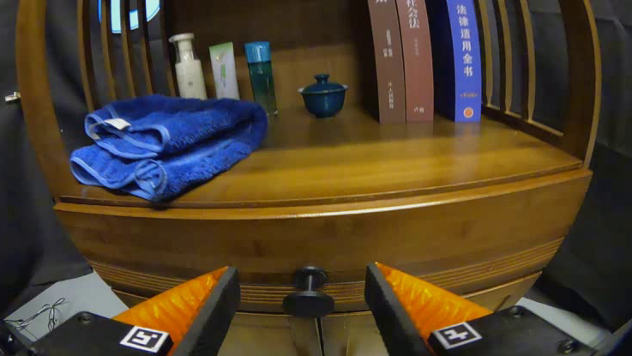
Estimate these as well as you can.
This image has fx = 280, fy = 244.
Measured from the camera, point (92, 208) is 19.5 centimeters away.
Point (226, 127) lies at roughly 26.9 centimeters from the camera.
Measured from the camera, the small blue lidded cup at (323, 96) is 37.8 centimeters away.
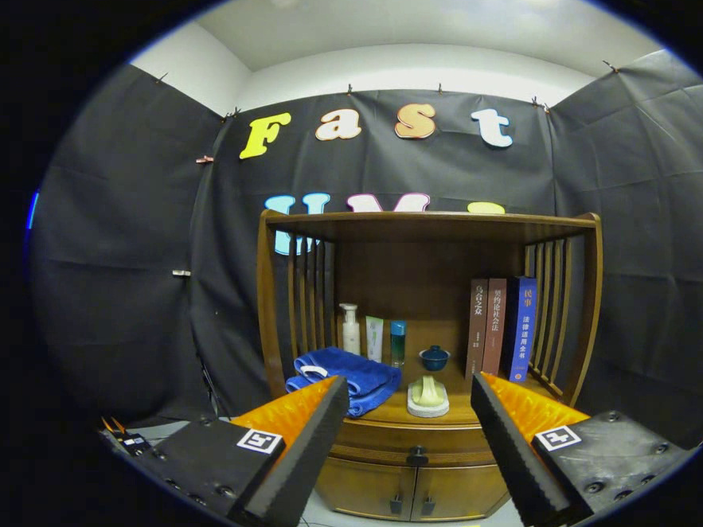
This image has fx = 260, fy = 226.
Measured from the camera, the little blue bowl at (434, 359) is 54.6 centimeters away.
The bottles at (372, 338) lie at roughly 62.2 centimeters from the camera.
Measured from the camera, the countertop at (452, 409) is 37.3 centimeters away.
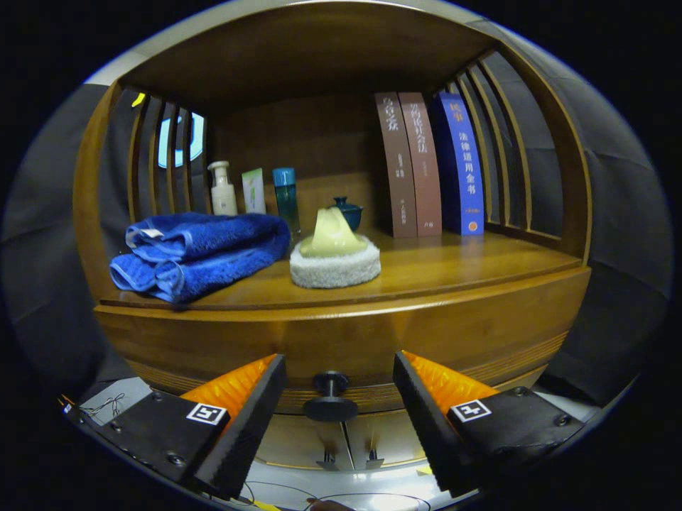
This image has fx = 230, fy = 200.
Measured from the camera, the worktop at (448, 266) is 18.8 centimeters away.
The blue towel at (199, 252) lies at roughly 17.7 centimeters from the camera.
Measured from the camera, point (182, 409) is 5.2 centimeters away.
